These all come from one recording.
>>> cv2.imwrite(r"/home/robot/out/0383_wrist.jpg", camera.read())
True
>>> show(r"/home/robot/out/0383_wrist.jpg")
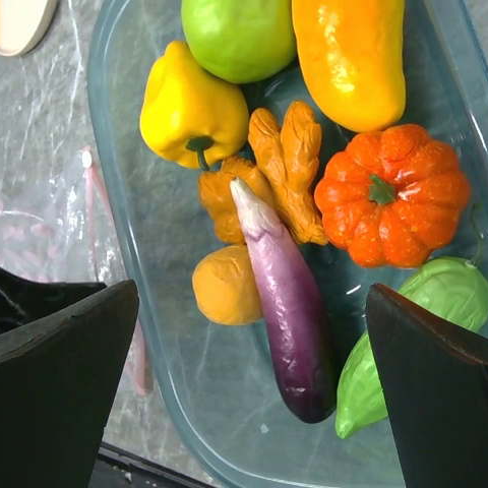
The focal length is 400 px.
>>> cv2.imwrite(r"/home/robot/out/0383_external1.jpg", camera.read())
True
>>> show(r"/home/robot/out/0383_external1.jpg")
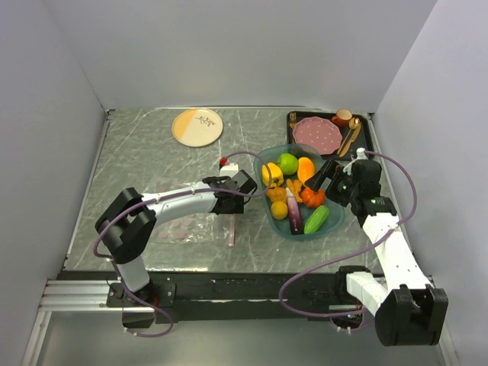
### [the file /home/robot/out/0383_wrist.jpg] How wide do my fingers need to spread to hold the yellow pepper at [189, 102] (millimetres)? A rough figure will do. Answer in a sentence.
The yellow pepper at [189, 102] is roughly 85 millimetres across.

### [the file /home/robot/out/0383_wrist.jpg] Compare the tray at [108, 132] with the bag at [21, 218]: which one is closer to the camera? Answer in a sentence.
Of the tray at [108, 132] and the bag at [21, 218], the one in front from the camera's view is the tray.

